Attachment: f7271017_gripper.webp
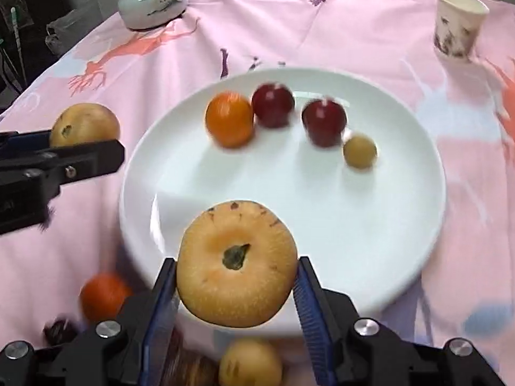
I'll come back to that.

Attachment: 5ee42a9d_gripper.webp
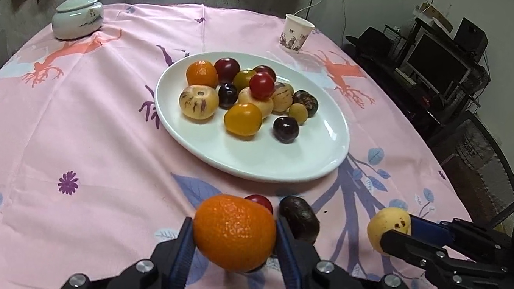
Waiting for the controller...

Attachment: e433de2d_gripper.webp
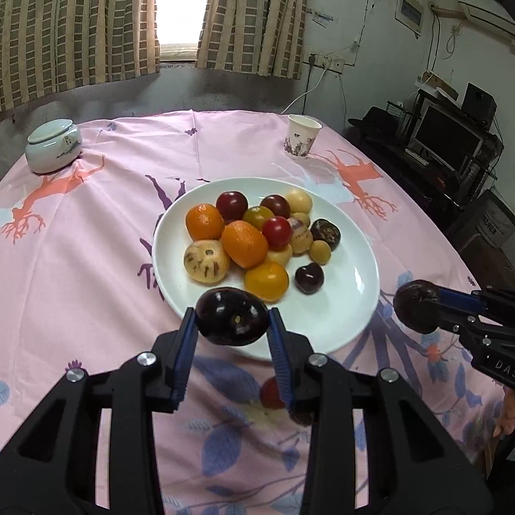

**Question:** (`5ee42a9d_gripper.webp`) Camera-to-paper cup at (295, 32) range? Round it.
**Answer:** 45 centimetres.

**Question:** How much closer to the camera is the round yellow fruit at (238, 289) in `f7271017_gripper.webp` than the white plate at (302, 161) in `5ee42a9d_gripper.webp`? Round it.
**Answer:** 16 centimetres.

